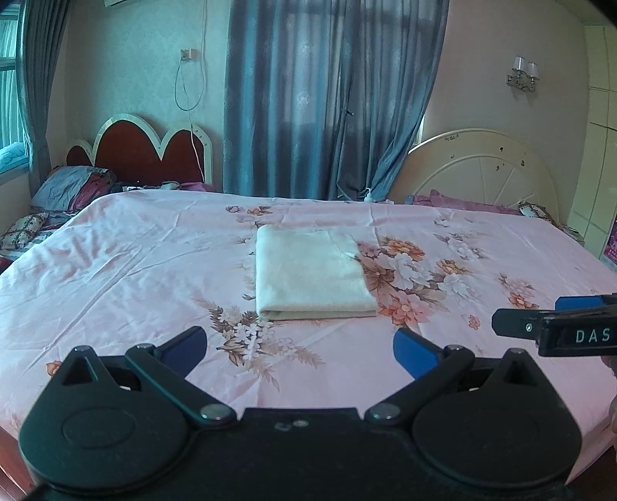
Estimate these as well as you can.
Query: how much further is the cream round headboard located at (486, 166) than the cream garment located at (311, 272) from the cam
Give it in m. Round it. Just the number.
Result: 1.3
Query: Between the red scalloped headboard located at (147, 154) and the spot at pixel (367, 73), what's closest to the camera?
Result: spot at pixel (367, 73)
Query: what is distance of the pink floral bed sheet located at (116, 270) to the camera
Give it in m. Round it. Just the number.
Result: 0.5
